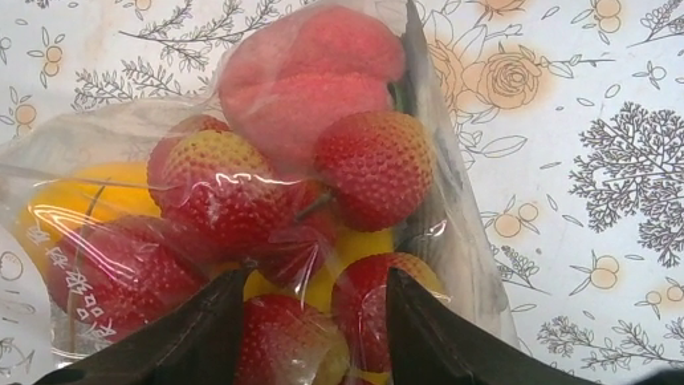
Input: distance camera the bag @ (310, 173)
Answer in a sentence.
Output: It's 6.4 inches away.
